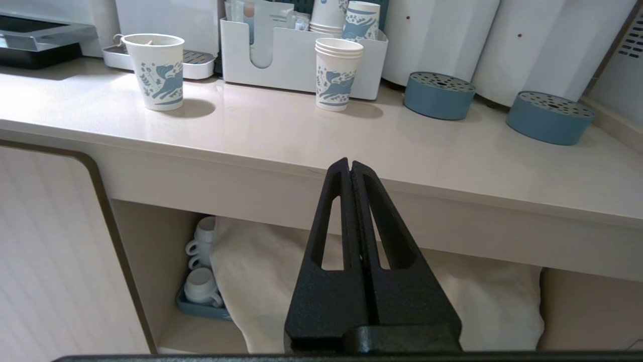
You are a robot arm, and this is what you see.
I'd like the distance from the camera to the spot at pixel (447,140). Roughly is fine.
Answer: Approximately 497 millimetres.
Work out how far the spot at pixel (164,73) is from the camera's viewpoint. Roughly is fine.
Answer: Looks like 433 millimetres.
I want to know how far the paper cups at (338,76) is from the camera. Roughly is fine.
Answer: That's 503 millimetres.
Give me the depth of the spot at pixel (599,270). Roughly is fine.
Answer: The spot at pixel (599,270) sits about 436 millimetres away.
Depth of the spot at pixel (535,197) from the viewer? Roughly is fine.
Answer: Maybe 388 millimetres.
quick check: the spot at pixel (132,30) or the spot at pixel (295,154) closer to cam?
Answer: The spot at pixel (295,154) is nearer the lens.
depth from camera for the spot at pixel (462,185)
Roughly is fine.
Answer: The camera is 393 millimetres from the spot at pixel (462,185).
